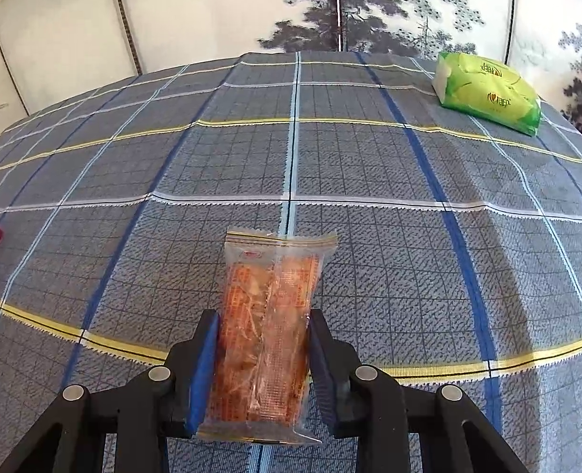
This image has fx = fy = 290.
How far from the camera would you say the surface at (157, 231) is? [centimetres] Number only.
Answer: 17.3
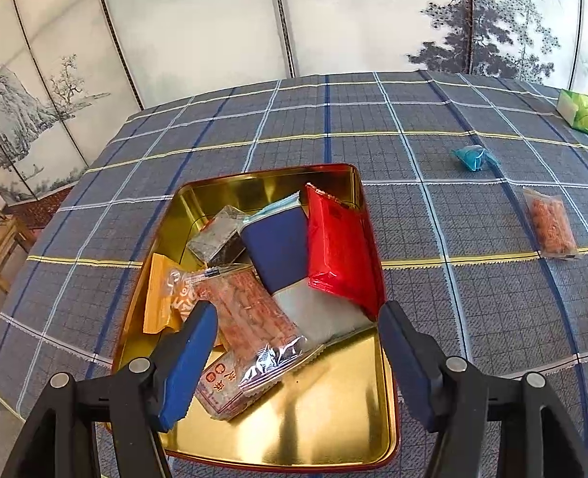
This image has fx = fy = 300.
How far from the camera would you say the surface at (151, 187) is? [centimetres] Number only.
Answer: 38.3
